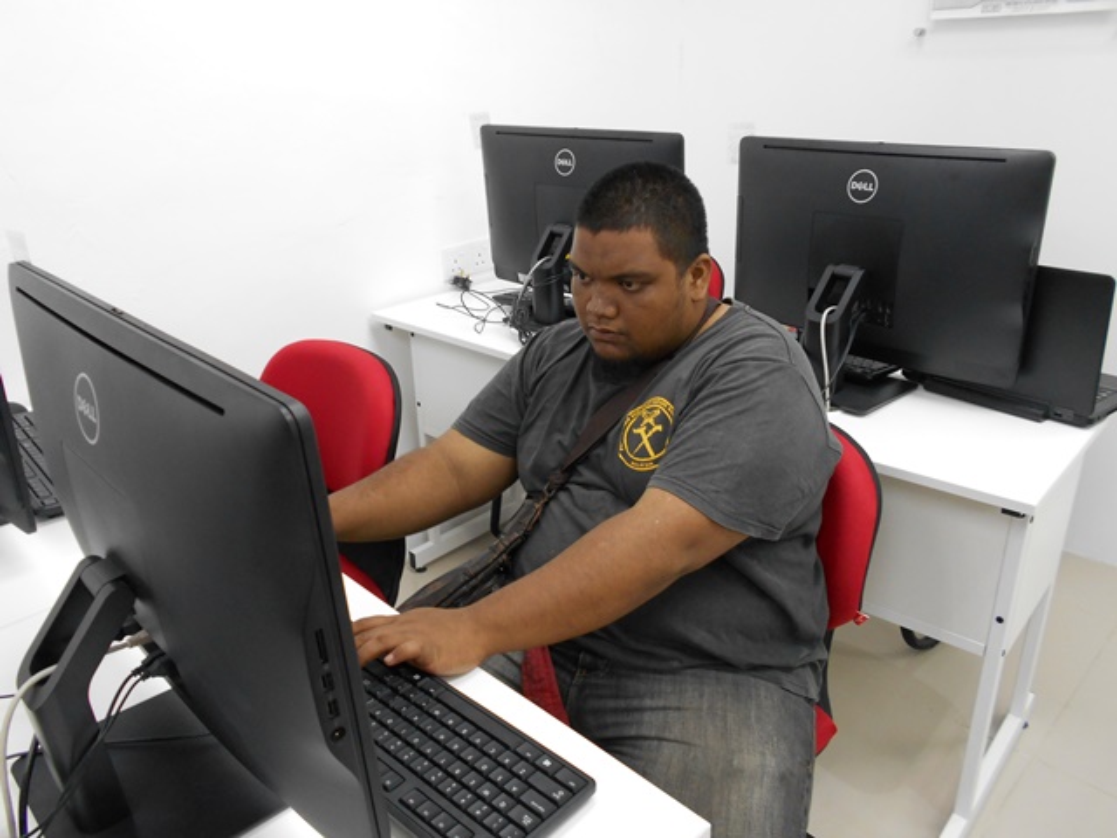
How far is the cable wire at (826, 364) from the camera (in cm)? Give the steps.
Opposite edges: (833, 305), (826, 410)
True span ≈ 18.2 cm
Span in pixels = √((833 - 826)² + (410 - 305)²) = 105 px
Focal length ≈ 840 px
Depth = focal length × true span / span in pixels = 840 × 18.2 / 105 = 145.6 cm
